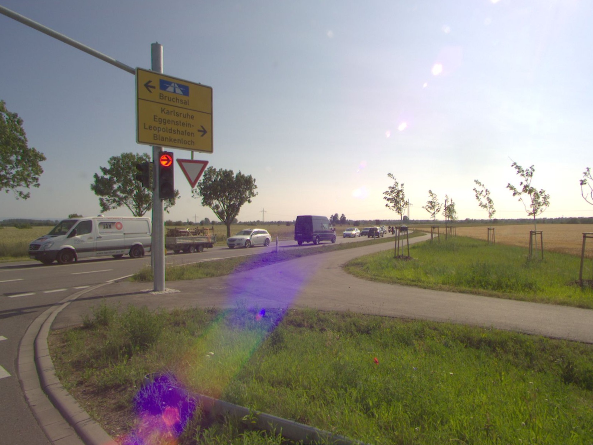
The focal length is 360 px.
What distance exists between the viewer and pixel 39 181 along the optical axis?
28.6 metres

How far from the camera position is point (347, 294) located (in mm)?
9710

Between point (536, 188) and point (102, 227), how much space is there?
23.9 m

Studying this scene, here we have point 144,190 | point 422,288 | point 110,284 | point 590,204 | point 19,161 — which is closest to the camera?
point 110,284

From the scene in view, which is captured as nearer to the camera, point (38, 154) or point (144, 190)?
point (38, 154)

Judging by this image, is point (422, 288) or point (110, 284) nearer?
point (110, 284)

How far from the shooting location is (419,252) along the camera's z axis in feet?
83.6

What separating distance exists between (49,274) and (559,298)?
15.9 m

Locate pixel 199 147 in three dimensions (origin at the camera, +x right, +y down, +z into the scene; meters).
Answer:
(-2.59, -1.94, 9.89)

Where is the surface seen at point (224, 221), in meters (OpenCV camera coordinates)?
(-10.07, -0.08, 51.63)

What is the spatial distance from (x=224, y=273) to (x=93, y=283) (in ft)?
13.8

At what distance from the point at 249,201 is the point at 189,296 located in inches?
1605

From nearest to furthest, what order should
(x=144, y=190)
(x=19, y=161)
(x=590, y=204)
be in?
1. (x=590, y=204)
2. (x=19, y=161)
3. (x=144, y=190)

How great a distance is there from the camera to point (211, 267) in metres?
15.0

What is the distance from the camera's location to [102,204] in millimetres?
37453

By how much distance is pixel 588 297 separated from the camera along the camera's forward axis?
9.67 m

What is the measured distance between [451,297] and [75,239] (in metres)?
17.3

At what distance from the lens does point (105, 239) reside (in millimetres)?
19345

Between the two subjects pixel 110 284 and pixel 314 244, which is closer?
pixel 110 284

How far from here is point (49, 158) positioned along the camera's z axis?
31018 mm

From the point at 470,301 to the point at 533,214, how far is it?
52.3 ft

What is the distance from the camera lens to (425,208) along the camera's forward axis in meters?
33.1

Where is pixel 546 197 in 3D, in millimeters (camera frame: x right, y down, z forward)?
(14704, -1420, 20958)
